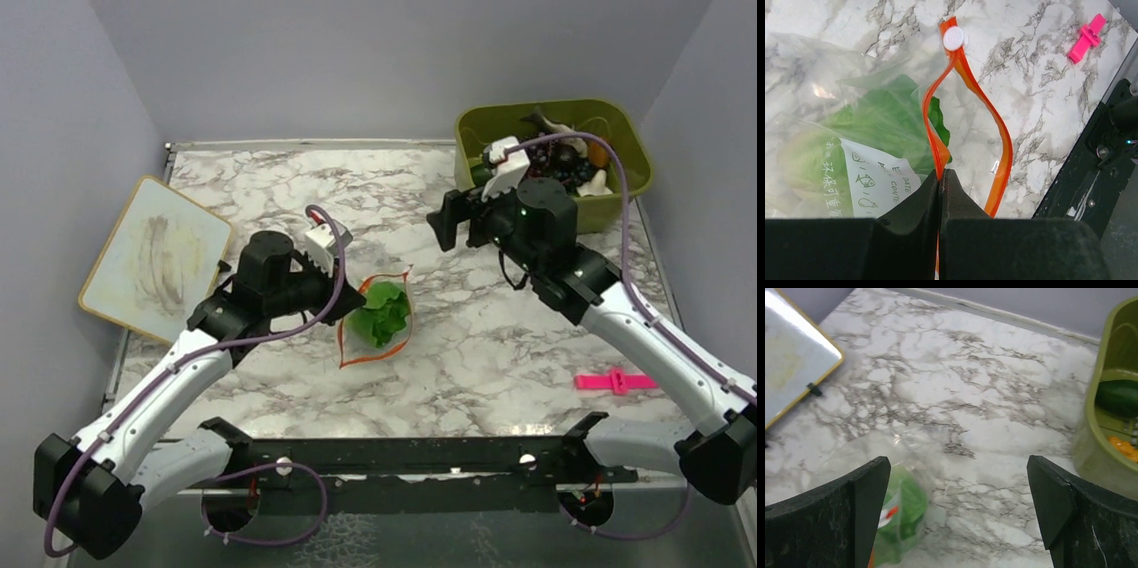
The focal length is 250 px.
The olive bin at pixel [1104, 457]: still ahead of the fingertips after they advance 3.9 inches in the direction they face? (yes/no)
Answer: no
Is the olive bin at pixel [1104, 457] left or right of the gripper, and by how much? Reply in plain English.
Answer: My estimate is 6.4 inches right.
